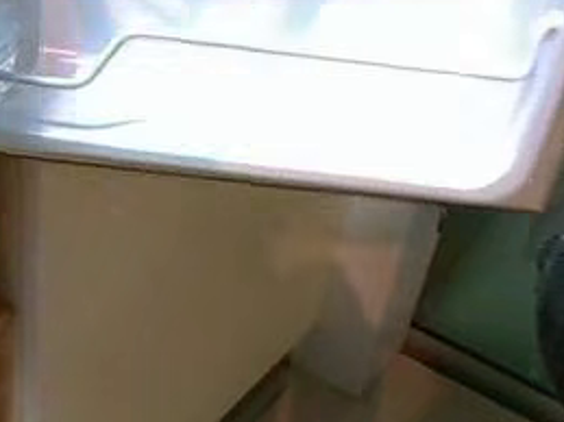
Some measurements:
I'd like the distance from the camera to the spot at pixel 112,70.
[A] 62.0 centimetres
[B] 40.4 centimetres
B
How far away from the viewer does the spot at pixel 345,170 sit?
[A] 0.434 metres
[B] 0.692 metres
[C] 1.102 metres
A
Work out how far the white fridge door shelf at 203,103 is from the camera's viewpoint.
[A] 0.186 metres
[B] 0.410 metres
B
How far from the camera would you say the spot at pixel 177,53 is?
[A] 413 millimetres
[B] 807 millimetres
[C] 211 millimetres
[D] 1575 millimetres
A
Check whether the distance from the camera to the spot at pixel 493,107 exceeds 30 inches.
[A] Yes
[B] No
B
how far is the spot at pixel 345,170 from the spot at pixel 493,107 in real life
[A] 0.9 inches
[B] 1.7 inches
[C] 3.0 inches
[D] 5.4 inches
C
